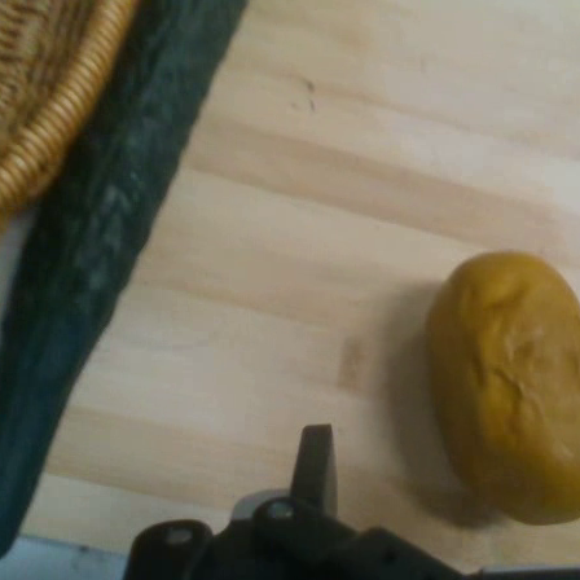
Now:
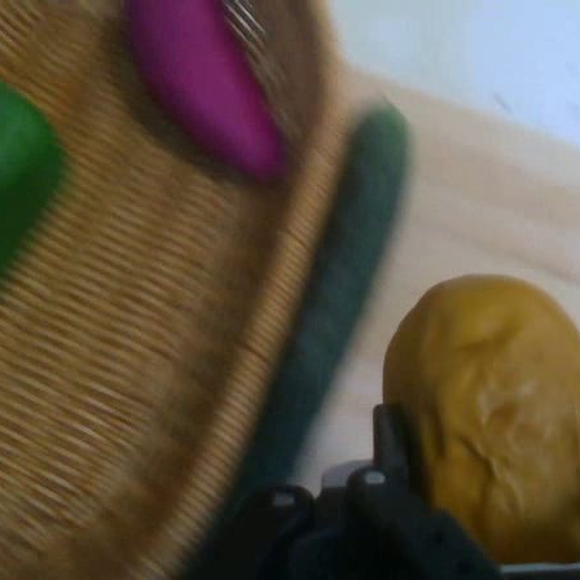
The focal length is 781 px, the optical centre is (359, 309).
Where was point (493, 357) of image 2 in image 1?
moved
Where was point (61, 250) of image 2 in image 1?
out of view
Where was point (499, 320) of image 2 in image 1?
moved
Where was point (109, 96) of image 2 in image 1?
out of view
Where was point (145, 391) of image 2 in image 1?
[17, 55]
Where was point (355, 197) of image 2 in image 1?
out of view
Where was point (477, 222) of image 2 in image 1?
out of view
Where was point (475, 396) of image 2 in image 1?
moved
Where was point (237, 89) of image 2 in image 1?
out of view
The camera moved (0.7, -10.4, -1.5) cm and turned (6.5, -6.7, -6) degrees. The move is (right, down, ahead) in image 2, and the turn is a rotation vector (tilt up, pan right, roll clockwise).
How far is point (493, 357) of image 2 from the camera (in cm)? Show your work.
Match in image 1: it moved, so can't triangulate
Depth by eye ≈ 16.5 cm
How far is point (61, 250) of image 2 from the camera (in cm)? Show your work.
Match in image 1: out of view, so can't triangulate
Depth by eye ≈ 34.3 cm
